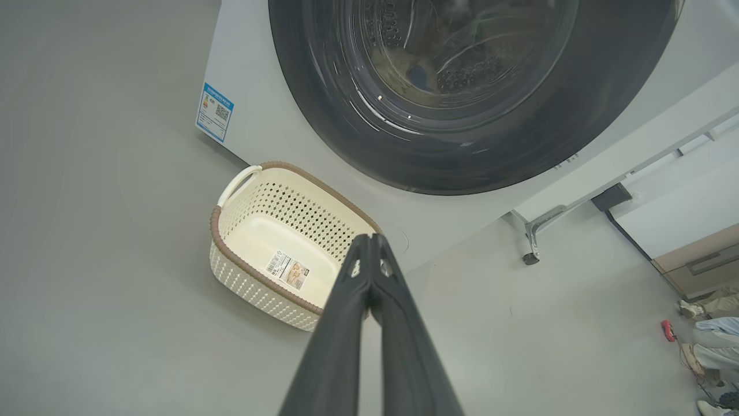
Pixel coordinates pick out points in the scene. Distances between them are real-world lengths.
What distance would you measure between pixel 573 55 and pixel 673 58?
4.89 inches

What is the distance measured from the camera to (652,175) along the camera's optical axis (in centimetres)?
290.0

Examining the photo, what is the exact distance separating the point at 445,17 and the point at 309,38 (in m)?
0.20

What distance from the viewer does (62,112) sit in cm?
49.5

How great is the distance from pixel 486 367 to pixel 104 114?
3.440 feet

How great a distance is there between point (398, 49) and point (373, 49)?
3.9 cm

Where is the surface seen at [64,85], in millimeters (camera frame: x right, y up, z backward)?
(-603, 228, -526)

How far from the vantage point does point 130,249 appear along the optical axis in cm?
43.8

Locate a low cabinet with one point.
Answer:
(693, 260)

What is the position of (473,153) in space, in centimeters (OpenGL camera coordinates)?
(16.4, 7.2, -43.5)

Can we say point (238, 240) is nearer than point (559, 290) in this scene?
Yes

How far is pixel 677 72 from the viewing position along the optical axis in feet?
1.07

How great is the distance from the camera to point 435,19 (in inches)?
16.14

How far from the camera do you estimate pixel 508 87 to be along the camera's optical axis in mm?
406

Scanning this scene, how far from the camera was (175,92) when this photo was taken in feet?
2.22

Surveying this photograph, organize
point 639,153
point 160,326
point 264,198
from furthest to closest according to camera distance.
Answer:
point 639,153, point 264,198, point 160,326

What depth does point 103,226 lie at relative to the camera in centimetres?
43.4

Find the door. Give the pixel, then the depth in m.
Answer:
(577, 116), 0.356 m

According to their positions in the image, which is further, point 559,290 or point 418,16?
point 559,290
